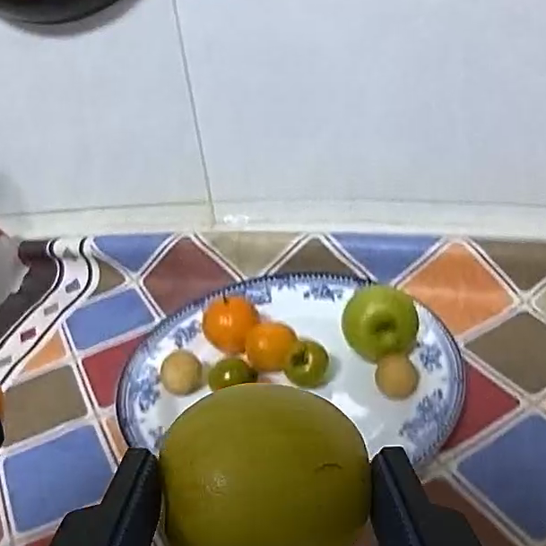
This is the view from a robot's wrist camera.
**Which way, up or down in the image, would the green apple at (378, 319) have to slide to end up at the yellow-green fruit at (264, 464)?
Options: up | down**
down

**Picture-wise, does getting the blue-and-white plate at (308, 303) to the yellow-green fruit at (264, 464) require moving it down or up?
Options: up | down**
down

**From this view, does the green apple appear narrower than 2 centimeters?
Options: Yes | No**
No

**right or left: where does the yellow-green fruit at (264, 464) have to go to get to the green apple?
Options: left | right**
right

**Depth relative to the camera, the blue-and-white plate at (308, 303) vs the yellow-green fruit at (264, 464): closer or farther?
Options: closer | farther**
farther

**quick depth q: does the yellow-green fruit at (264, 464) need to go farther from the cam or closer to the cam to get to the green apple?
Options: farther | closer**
farther

